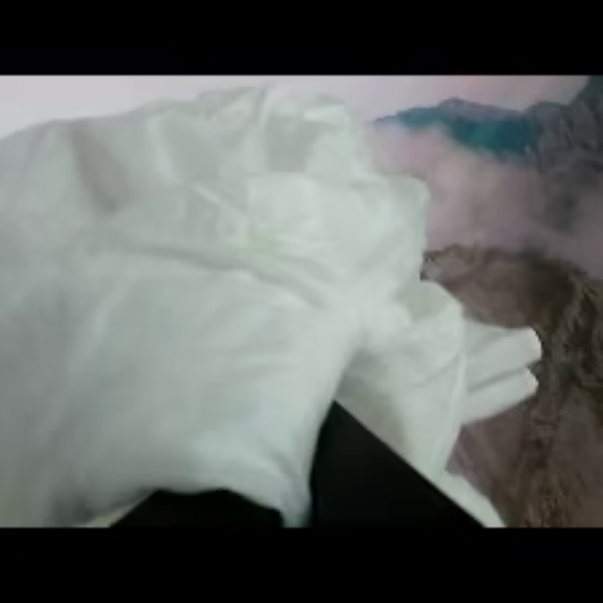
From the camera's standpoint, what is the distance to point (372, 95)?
0.542 m
